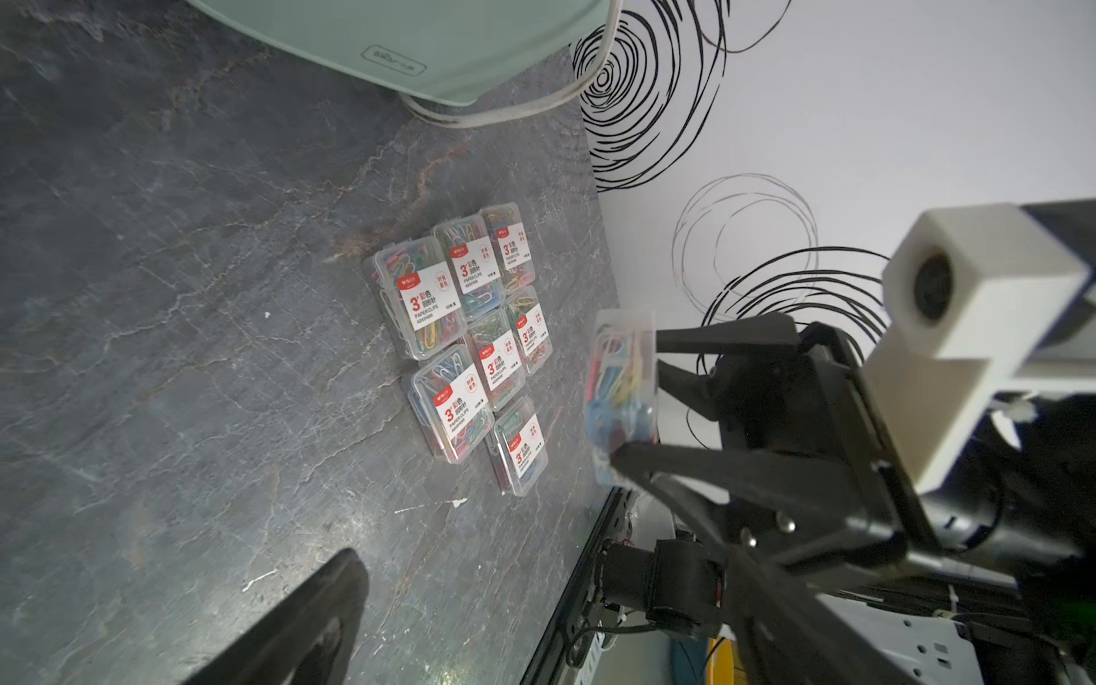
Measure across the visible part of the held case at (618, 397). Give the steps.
Physical span ≈ 2.7 cm
Opposite edges: (585, 397), (656, 398)
Apparent span = sqrt((656 - 585)^2 + (398 - 397)^2) = 71 px
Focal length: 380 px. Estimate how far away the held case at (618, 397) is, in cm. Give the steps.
Depth = focal length * physical span / apparent span = 380 * 2.7 / 71 = 14.5 cm
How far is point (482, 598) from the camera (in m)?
0.32
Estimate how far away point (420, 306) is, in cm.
25.0
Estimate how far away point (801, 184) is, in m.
0.50
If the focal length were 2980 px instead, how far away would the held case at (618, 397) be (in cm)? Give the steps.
Depth = focal length * physical span / apparent span = 2980 * 2.7 / 71 = 113.3 cm
